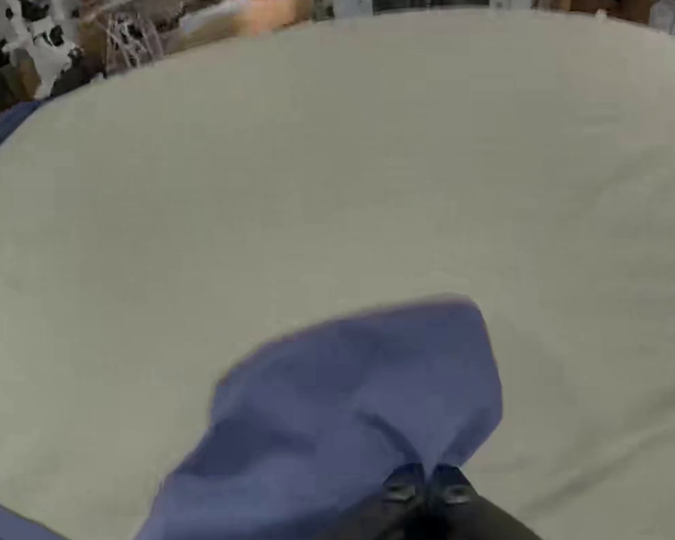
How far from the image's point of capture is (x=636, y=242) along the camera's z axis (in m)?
0.189

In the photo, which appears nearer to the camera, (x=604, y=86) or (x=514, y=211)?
(x=514, y=211)

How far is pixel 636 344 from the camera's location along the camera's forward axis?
151 millimetres

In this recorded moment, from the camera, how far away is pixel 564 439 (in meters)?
0.135

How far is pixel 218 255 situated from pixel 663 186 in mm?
323

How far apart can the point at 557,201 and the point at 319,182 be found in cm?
16.6

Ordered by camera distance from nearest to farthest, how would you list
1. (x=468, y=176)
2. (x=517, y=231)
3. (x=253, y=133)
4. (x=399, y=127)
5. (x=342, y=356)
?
(x=342, y=356) < (x=517, y=231) < (x=468, y=176) < (x=399, y=127) < (x=253, y=133)

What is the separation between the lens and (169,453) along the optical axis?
0.175 m

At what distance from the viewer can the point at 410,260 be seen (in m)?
0.216

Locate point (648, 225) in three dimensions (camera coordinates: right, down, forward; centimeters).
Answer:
(19.7, -3.3, 19.4)

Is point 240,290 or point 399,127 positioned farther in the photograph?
point 399,127

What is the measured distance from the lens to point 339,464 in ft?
0.402

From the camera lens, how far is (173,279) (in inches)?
9.93

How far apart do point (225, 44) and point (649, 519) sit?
2.887ft

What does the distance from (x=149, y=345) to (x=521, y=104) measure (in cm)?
35.4

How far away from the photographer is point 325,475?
121mm

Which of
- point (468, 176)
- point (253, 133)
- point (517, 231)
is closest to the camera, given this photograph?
point (517, 231)

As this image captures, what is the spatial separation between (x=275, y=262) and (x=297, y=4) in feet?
5.377

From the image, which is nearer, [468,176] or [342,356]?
[342,356]

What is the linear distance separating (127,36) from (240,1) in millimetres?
1555

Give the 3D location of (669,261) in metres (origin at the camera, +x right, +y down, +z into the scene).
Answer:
(0.196, -0.009, 0.174)

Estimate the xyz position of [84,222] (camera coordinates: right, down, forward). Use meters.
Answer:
(-0.252, -0.049, 0.339)

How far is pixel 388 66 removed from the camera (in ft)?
1.368
